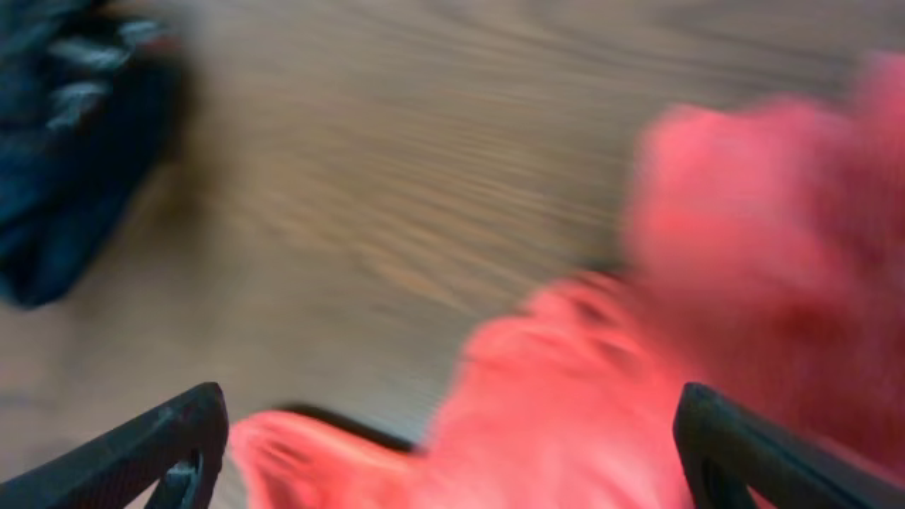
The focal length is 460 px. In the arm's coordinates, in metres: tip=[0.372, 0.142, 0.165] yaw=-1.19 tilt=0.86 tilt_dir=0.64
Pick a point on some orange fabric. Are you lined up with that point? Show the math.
Orange fabric: at (752, 310)
Going straight down, the gripper lands at: (536, 434)
Error right in the picture ≈ 0.112 m
Error up in the picture ≈ 0.059 m
Picture right, in the arm's axes = (cos(yaw), sin(yaw)) = (cos(-1.19), sin(-1.19)) = (0.372, -0.928)
Picture up, in the arm's axes = (-sin(yaw), cos(yaw)) = (0.928, 0.372)
Move = error right × picture right + error up × picture up = 0.112 × (0.372, -0.928) + 0.059 × (0.928, 0.372) = (0.096, -0.082) m
New position = tip + move = (0.372, 0.142) + (0.096, -0.082) = (0.468, 0.060) m
Length of the move = √(0.096² + (-0.082)²) = 0.126 m
Lined up (within 0.02 m)? 0.126 ≥ 0.02, so no
